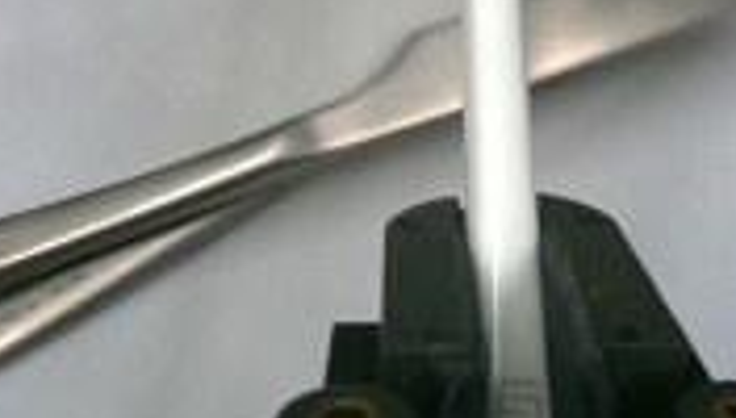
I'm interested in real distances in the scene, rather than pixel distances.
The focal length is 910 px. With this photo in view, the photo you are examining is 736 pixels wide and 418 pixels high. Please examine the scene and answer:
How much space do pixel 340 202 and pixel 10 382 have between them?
0.075 m

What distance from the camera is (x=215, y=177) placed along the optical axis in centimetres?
18.4

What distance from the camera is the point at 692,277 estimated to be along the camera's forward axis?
179 mm

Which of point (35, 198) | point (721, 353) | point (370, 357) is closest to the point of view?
point (370, 357)

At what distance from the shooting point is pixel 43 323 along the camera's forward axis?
7.26 inches

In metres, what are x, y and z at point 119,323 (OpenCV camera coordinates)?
(-0.050, 0.023, 0.186)

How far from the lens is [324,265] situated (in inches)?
7.35

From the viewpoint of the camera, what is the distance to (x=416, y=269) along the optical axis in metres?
0.093

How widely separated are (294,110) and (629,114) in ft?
0.237

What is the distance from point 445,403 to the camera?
0.077 meters

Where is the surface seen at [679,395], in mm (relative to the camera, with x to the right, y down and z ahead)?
(26, 16, 74)

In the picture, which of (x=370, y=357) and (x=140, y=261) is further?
(x=140, y=261)

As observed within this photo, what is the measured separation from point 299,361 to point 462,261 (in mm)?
92

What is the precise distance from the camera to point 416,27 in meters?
0.204

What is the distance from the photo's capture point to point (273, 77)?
0.203 meters

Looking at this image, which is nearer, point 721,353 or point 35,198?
point 721,353

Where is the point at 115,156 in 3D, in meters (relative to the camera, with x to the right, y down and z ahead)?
(-0.054, -0.011, 0.199)

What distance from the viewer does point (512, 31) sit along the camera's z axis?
0.124 meters

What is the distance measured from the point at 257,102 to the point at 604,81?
76mm

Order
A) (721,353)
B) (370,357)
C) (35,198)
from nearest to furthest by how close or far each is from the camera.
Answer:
(370,357) < (721,353) < (35,198)

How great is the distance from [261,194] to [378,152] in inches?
1.05
